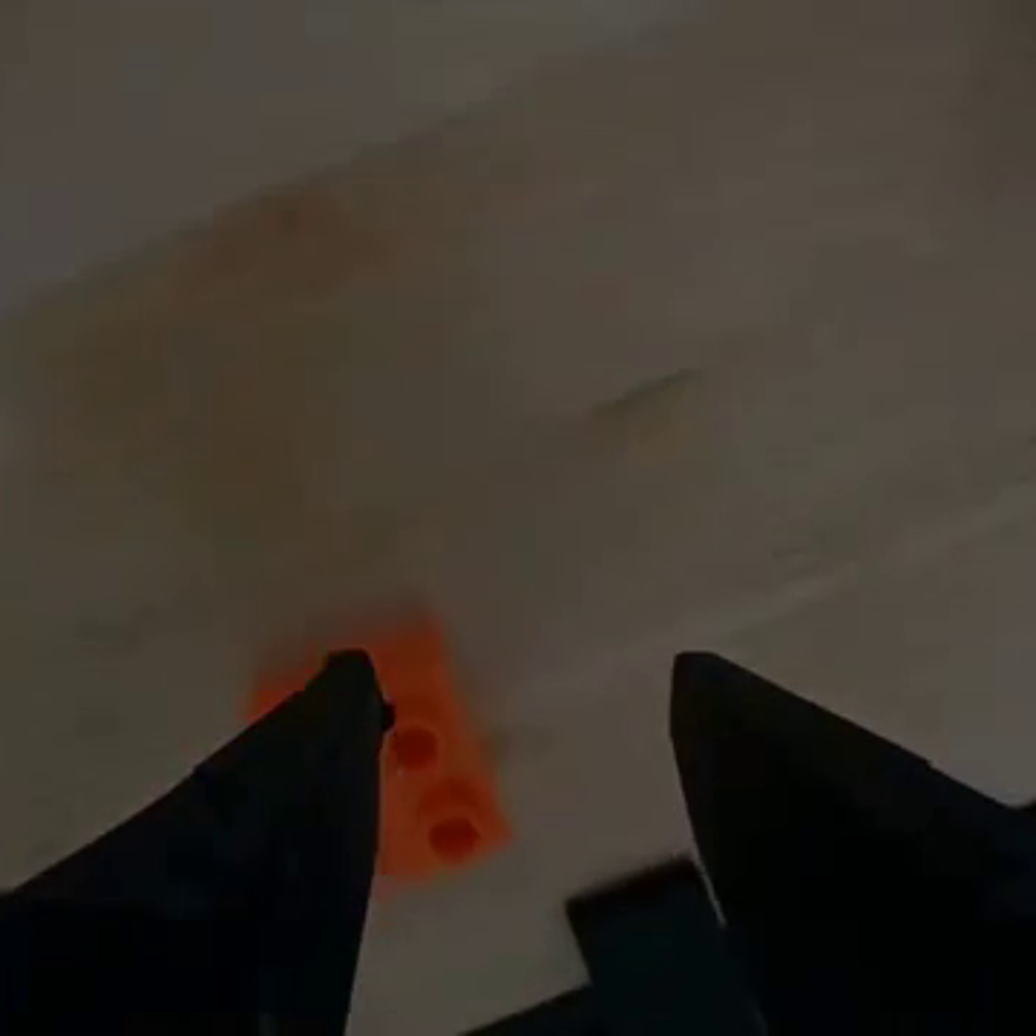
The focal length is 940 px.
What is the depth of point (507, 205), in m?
0.134
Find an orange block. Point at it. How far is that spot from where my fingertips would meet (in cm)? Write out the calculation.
Where the fingertips would meet: at (535, 689), depth ~ 11.0 cm
Orange block: at (447, 830), depth ~ 13.7 cm
Forward = object depth - fingertip depth = 13.7 - 11.0 = 2.7 cm
Right of the fingertips ~ -1.0 cm
Down from the fingertips ~ 2.6 cm
Straight-line distance = sqrt(forward**2 + right**2 + down**2) = sqrt(2.7**2 + (-1.0)**2 + 2.6**2) = 3.9 cm
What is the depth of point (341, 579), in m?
0.149
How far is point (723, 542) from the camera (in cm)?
15.3
